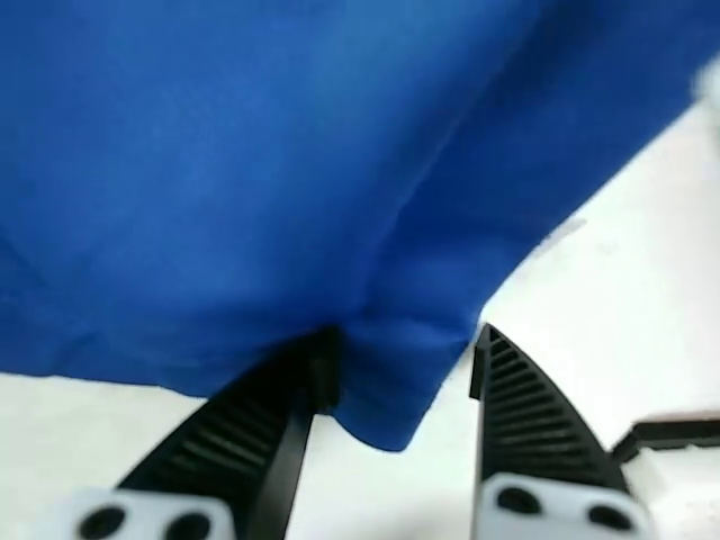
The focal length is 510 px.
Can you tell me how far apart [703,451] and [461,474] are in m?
0.07

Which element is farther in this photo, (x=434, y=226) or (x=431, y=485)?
(x=431, y=485)

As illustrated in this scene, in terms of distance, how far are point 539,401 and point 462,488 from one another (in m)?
0.07

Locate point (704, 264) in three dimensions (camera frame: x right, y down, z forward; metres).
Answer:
(0.081, -0.001, 0.119)

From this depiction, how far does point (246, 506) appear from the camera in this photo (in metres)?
0.08

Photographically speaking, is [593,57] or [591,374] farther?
[591,374]

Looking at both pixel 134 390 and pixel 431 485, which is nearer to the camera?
pixel 134 390

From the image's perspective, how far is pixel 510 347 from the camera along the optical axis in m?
0.12

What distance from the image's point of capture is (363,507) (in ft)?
0.49

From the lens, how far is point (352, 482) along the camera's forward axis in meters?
0.14

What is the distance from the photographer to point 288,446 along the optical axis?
98mm

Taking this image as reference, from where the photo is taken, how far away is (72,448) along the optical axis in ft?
0.39

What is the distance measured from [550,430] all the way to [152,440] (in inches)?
3.57

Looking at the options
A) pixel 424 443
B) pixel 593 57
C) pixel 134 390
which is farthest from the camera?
pixel 424 443

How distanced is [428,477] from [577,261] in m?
0.08

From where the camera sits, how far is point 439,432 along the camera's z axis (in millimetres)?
137

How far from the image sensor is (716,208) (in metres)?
0.11

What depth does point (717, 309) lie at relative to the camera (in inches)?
5.03

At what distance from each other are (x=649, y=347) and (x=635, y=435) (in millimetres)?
36

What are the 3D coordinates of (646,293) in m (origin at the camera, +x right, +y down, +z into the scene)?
(0.068, 0.005, 0.121)

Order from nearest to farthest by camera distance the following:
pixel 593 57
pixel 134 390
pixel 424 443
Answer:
pixel 593 57 → pixel 134 390 → pixel 424 443

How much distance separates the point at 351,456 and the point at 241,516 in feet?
0.21

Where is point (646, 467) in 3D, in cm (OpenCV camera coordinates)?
(8.5, 5.9, 15.1)
